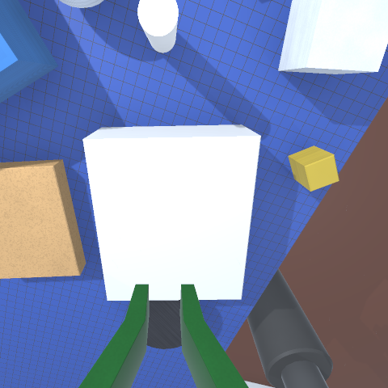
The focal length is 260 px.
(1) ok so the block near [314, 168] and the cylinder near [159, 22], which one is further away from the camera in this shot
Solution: block
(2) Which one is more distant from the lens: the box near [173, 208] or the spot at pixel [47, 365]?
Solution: spot at pixel [47, 365]
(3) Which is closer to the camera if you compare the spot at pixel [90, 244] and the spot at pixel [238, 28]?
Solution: spot at pixel [238, 28]
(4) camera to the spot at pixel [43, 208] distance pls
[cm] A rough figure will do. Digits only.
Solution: 23
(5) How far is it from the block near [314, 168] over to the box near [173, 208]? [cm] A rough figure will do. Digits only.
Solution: 12
